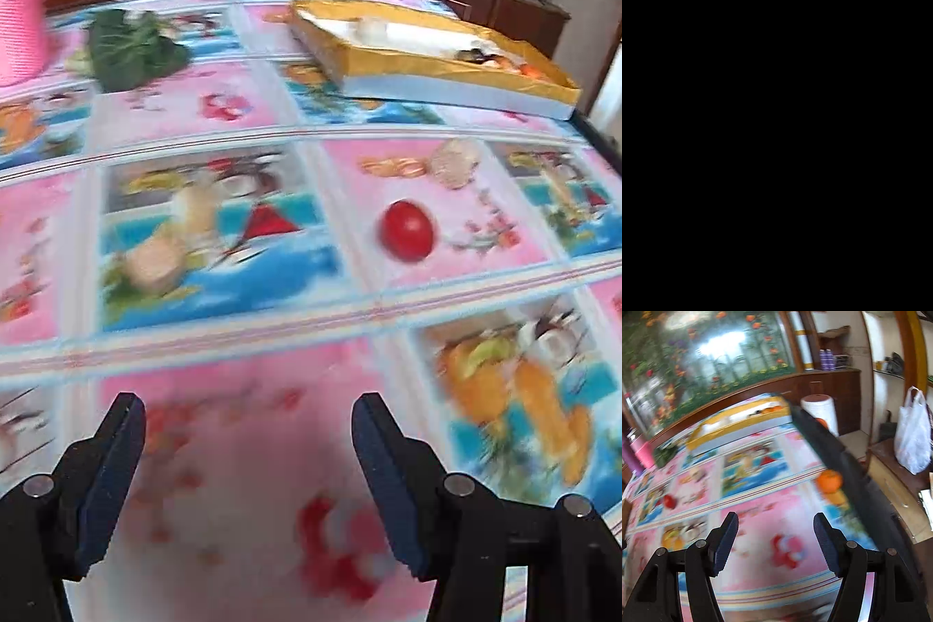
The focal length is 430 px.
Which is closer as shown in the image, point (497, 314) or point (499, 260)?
point (497, 314)

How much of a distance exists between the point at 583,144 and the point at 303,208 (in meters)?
0.35

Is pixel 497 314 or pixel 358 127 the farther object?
pixel 358 127

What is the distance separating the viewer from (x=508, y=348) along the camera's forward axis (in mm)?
207

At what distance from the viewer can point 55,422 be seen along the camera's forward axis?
0.15 metres

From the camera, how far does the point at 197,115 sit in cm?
28.6

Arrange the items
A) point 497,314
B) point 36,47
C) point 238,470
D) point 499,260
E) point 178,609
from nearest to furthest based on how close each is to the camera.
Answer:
point 178,609 < point 238,470 < point 497,314 < point 499,260 < point 36,47

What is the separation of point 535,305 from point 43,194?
31.1 cm

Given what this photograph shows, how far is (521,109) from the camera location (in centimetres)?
36.5

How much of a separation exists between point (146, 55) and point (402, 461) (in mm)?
381

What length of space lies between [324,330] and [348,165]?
0.422 ft

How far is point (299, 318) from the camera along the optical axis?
20.1 cm

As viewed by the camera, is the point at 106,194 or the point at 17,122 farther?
the point at 17,122

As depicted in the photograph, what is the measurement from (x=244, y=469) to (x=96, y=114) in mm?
289

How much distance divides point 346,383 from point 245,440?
51 millimetres

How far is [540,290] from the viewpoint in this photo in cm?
23.4

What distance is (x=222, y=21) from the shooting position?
40.3 cm

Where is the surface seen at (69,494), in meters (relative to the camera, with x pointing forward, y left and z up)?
(0.071, 0.048, -0.039)

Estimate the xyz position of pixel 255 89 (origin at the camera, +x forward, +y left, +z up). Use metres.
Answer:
(0.316, 0.042, 0.183)

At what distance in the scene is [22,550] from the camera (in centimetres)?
5.2

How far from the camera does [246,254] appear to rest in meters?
0.22

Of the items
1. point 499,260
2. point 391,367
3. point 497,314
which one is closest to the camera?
point 391,367

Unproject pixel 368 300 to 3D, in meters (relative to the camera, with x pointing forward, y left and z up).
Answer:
(0.212, -0.029, 0.005)
